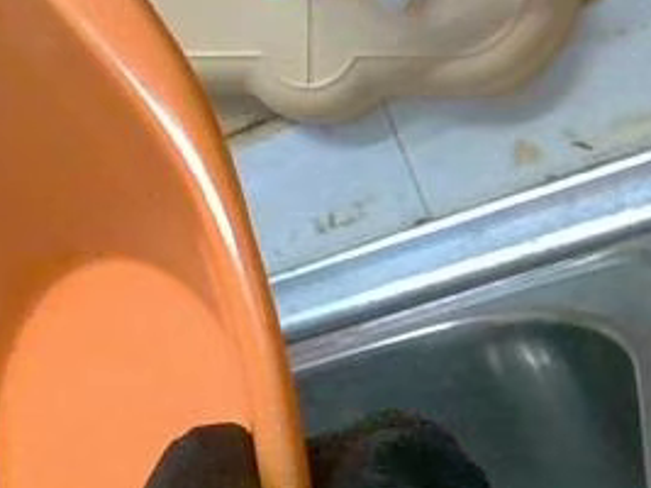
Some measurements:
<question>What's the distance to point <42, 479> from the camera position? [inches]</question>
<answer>7.9</answer>
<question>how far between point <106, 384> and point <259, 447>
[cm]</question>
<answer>10.7</answer>
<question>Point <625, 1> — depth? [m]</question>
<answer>0.511</answer>
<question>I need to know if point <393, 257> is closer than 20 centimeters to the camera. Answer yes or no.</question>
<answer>no</answer>
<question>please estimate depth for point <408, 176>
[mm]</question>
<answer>575</answer>
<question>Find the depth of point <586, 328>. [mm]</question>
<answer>442</answer>
